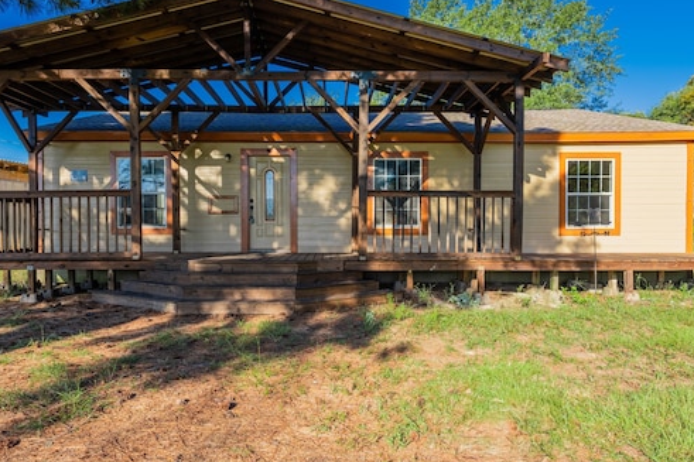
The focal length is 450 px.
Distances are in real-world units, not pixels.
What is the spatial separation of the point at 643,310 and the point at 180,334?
6.28 meters

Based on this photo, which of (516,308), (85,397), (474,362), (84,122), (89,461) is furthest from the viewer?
(84,122)

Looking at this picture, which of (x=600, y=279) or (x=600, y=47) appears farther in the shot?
(x=600, y=47)

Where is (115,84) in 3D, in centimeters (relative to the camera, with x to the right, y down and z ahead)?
(-408, -259, 792)

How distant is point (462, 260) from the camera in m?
7.25

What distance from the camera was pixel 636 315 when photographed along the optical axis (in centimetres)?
615

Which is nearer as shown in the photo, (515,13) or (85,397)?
(85,397)

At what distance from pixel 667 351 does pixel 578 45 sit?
1067 inches

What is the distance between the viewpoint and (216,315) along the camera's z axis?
6.28 m

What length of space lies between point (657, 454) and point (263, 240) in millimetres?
7688

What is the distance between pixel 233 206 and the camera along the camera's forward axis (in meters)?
9.38

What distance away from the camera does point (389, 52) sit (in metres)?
7.51

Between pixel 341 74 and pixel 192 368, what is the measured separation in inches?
193

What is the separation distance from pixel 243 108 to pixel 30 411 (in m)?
6.97

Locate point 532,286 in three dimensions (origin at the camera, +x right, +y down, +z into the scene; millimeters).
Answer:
(3293, 984, 8137)

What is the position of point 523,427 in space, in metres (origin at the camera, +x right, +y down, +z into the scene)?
(1.17, 1.31, 3.02)

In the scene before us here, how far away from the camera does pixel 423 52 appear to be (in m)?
7.37

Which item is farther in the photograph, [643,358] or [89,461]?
[643,358]

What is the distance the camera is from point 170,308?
6.40m

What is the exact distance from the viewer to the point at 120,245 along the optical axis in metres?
9.19

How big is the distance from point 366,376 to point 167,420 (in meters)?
1.68

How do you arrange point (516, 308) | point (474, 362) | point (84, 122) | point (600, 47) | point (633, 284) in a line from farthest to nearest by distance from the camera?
point (600, 47) → point (84, 122) → point (633, 284) → point (516, 308) → point (474, 362)

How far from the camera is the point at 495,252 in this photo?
8009 millimetres
